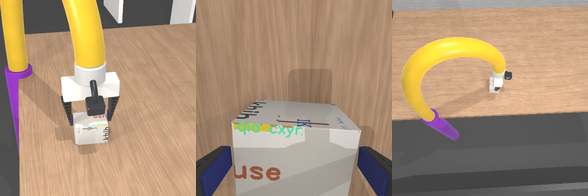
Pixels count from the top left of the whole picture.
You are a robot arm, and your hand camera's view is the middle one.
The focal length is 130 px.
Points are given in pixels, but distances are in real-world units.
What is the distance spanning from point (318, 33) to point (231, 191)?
0.205 m

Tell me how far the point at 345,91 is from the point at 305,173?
0.271ft

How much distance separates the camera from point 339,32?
4.54 inches

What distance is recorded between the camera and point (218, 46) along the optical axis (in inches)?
4.72

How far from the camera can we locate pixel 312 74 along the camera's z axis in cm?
12.5

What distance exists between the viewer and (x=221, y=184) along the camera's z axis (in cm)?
15.9

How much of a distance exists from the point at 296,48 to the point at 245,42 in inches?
1.85

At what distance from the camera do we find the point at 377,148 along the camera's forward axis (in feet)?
0.469

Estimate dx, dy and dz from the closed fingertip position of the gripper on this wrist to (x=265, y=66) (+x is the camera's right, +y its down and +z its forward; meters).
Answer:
(-0.027, -0.069, 0.036)

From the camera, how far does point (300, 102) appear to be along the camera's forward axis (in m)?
0.130

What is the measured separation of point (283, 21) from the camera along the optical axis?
0.114 meters

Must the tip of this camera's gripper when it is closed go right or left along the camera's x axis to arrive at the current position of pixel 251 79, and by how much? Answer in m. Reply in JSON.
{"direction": "left", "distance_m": 0.042}

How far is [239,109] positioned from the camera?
0.134 metres

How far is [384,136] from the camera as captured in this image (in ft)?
0.457

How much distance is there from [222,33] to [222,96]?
0.193ft

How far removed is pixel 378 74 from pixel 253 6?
129 millimetres

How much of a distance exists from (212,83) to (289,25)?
0.303ft

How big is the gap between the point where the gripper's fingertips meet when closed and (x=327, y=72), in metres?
0.079

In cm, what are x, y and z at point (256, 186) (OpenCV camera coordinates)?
(-2.6, 6.1, 8.9)

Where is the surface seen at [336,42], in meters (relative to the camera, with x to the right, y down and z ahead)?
(0.038, -0.050, 0.117)

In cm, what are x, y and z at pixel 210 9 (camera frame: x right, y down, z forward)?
(-7.3, -7.7, 11.2)
